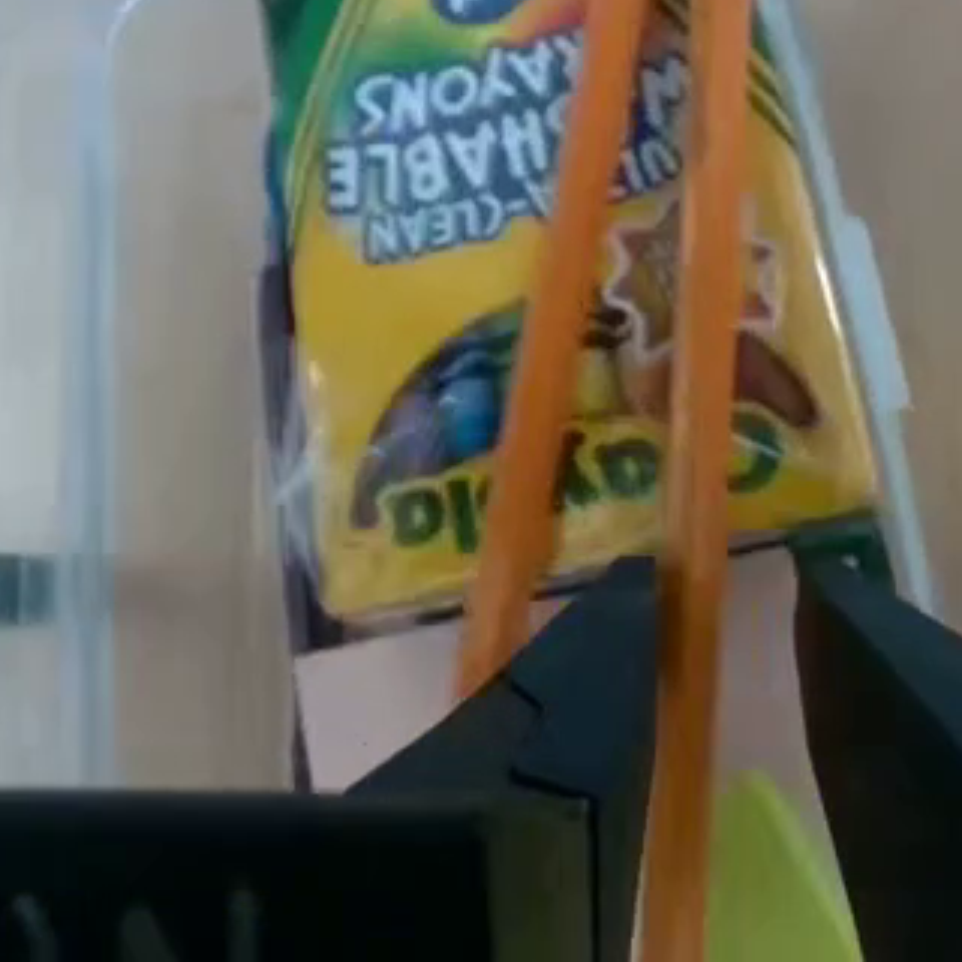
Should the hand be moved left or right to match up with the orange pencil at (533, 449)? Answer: Left.
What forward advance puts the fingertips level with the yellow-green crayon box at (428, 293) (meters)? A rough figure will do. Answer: About 0.03 meters.
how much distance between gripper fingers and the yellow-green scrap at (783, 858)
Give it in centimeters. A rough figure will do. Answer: About 3 centimeters.
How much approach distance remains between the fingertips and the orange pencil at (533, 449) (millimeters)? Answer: About 12 millimeters.
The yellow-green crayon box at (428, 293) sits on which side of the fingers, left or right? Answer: Left.
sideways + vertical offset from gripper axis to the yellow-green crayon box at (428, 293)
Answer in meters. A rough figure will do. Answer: Left 0.04 meters / up 0.03 meters.
